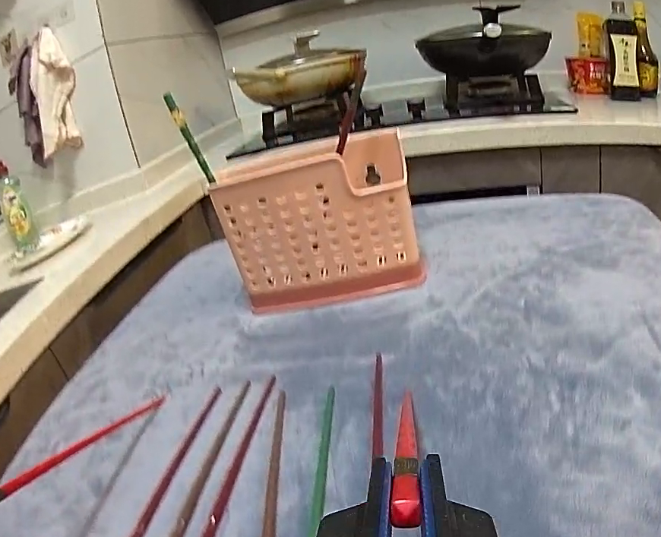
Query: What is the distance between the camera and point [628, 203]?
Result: Around 536 millimeters
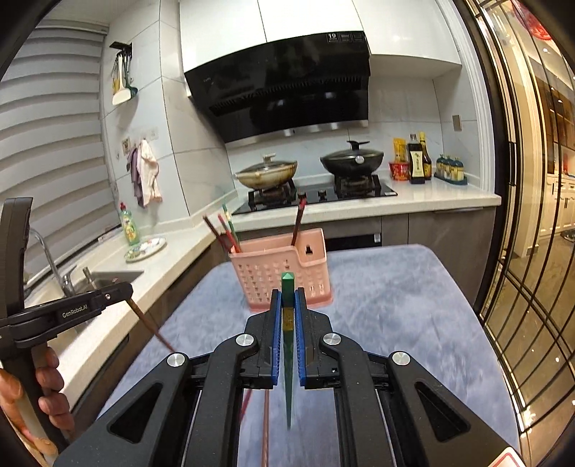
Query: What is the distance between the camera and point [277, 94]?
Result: Around 999 millimeters
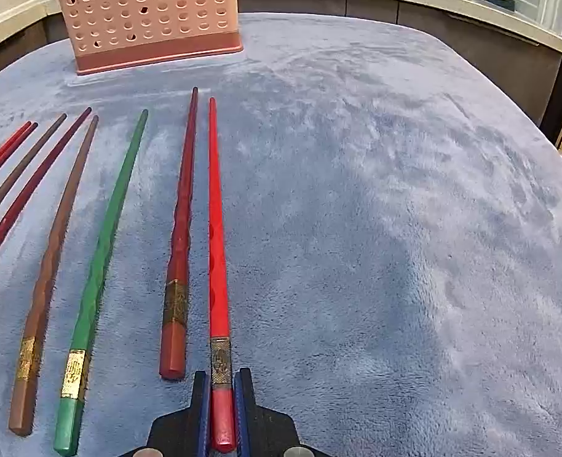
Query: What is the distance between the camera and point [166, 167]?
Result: Around 212 millimeters
